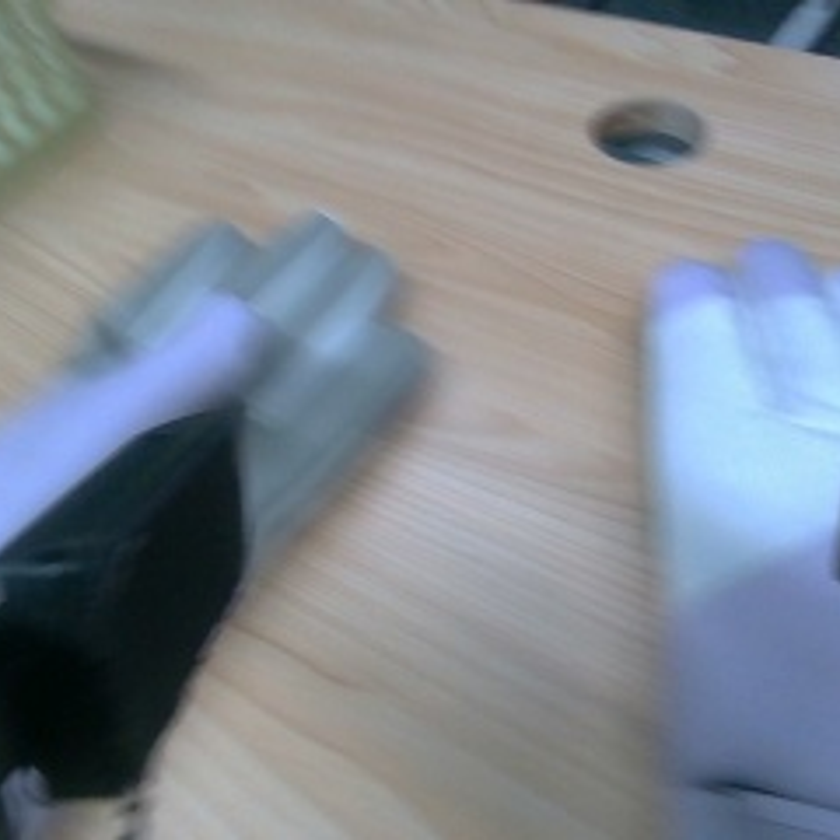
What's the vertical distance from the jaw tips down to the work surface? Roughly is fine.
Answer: 11 cm
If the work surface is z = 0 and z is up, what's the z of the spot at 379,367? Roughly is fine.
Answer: 2 cm
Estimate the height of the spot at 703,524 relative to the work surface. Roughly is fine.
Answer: 3 cm
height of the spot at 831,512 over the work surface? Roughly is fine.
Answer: 4 cm
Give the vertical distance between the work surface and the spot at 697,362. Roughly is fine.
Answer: 3 cm
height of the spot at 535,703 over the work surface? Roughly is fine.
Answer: 0 cm
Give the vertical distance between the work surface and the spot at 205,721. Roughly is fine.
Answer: 0 cm
